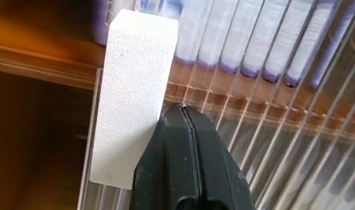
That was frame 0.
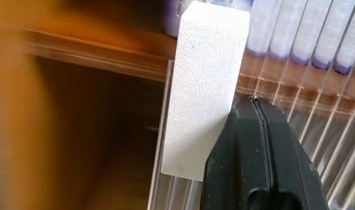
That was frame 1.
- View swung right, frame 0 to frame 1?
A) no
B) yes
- A
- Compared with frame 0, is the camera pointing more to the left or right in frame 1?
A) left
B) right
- A
